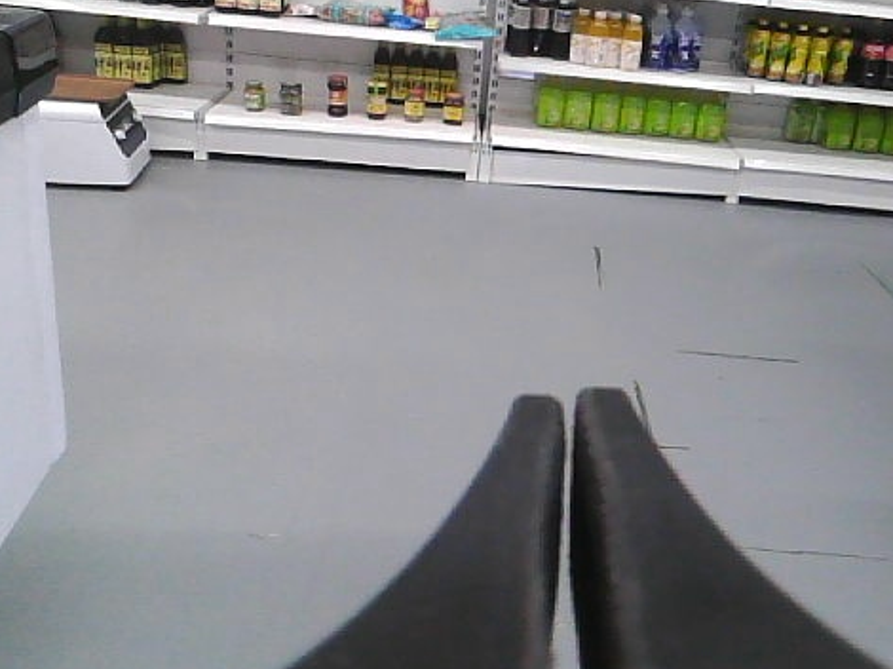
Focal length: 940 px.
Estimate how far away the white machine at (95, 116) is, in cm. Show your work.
Real size ≈ 33.3 cm
Opposite edges: (95, 78), (95, 185)
Size in the image = 185 - 78 = 107 px
Distance = focal length × real size / size in the image = 940 × 33.3 / 107 = 292.5 cm
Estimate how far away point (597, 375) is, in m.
2.08
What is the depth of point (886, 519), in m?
1.69
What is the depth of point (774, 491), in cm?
172.9
